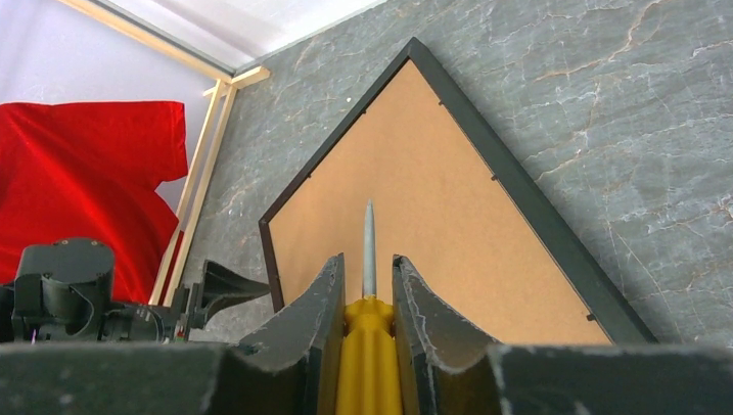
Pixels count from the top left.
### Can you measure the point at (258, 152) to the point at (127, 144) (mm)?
~206mm

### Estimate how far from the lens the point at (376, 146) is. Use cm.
The depth is 51.4cm.

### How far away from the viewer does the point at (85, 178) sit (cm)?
Close to 70.1cm.

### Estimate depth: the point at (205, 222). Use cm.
It's 86.7cm away.

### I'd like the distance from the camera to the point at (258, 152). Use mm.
786mm or so.

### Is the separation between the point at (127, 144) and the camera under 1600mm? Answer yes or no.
yes

